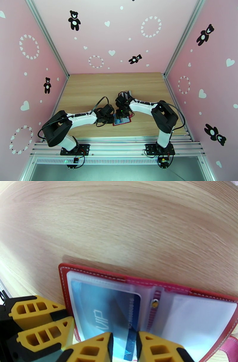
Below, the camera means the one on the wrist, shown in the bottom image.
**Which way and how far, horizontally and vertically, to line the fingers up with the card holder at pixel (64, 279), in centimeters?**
left 5.2; up 3.7

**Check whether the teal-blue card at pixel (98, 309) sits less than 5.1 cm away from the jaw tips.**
Yes

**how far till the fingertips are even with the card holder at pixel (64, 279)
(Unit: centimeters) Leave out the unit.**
2.7

